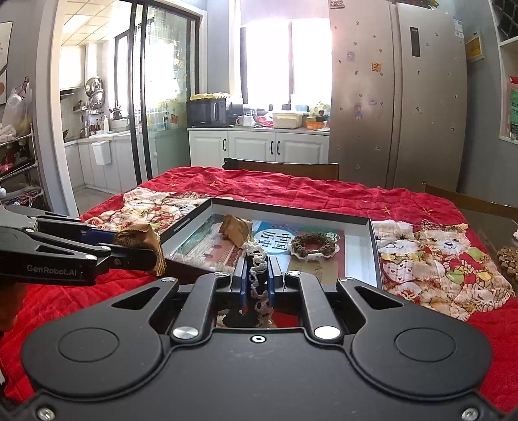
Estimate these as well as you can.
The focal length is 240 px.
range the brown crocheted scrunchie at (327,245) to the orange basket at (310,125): 1778 mm
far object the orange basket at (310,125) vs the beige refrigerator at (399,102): the orange basket
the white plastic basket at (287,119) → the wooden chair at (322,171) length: 1203 mm
